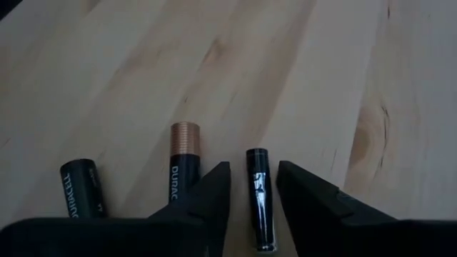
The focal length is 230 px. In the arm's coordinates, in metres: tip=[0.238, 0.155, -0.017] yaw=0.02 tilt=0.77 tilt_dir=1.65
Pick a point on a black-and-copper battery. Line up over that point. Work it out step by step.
Black-and-copper battery: at (259, 181)
Where the gripper would land: (252, 169)
Gap right in the image ≈ 0.003 m
Gap up in the image ≈ -0.007 m
Image right, in the arm's axes = (cos(yaw), sin(yaw)) = (cos(0.02), sin(0.02)) = (1.000, 0.020)
Image up, in the arm's axes = (-sin(yaw), cos(yaw)) = (-0.020, 1.000)
Move = gap right * image right + gap up * image up = 0.003 * (1.000, 0.020) + (-0.007) * (-0.020, 1.000) = (0.003, -0.007) m
Target = tip + move = (0.238, 0.155) + (0.003, -0.007) = (0.241, 0.148) m
Length of the move = sqrt(0.003^2 + (-0.007)^2) = 0.008 m
Lined up to begin with (within 0.02 m)? 0.008 < 0.02, so yes
